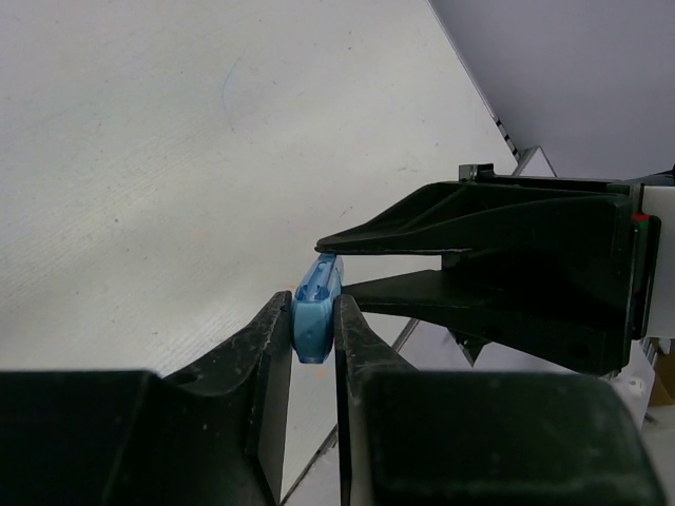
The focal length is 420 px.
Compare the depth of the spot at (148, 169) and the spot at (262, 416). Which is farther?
The spot at (148, 169) sits farther back.
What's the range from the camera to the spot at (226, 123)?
40.5 cm from the camera.
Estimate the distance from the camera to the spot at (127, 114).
The spot at (127, 114) sits about 35.5 cm away.
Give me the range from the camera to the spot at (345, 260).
I'd say 46.5 cm.
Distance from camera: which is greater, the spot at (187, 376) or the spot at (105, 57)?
The spot at (105, 57) is more distant.
